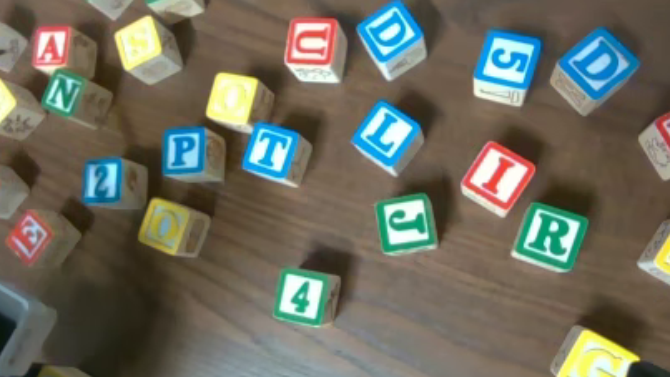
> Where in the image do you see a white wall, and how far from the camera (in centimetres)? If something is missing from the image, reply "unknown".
unknown
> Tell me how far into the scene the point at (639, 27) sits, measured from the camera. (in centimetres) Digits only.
32
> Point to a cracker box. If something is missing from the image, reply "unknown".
unknown
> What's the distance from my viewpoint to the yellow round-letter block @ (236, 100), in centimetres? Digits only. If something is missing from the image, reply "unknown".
34
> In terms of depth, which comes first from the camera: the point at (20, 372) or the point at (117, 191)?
point at (20, 372)
